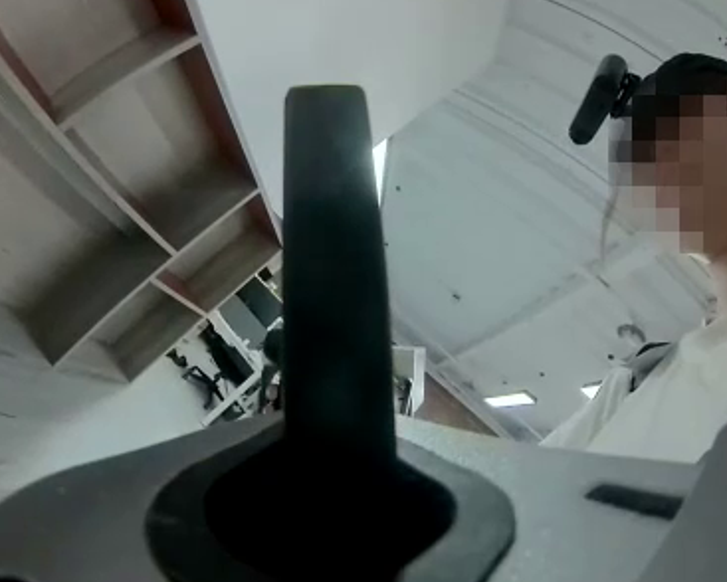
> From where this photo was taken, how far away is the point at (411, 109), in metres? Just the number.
1.100
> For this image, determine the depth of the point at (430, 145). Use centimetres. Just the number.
232.7
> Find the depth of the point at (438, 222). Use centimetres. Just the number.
294.9
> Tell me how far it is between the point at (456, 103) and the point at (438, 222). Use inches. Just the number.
48.4
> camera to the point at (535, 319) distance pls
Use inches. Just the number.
117.5
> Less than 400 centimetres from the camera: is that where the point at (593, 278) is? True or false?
True.
